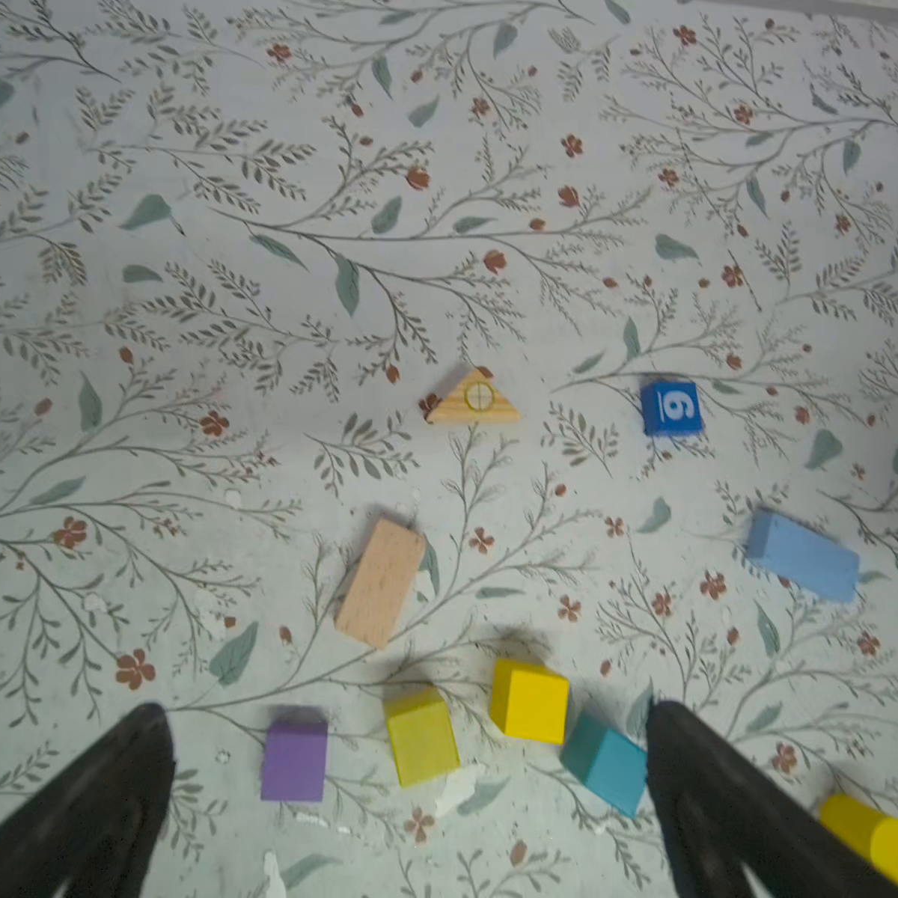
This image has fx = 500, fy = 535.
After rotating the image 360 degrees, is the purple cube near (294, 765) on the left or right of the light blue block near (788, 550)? Left
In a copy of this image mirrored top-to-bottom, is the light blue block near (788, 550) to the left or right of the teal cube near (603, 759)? Right
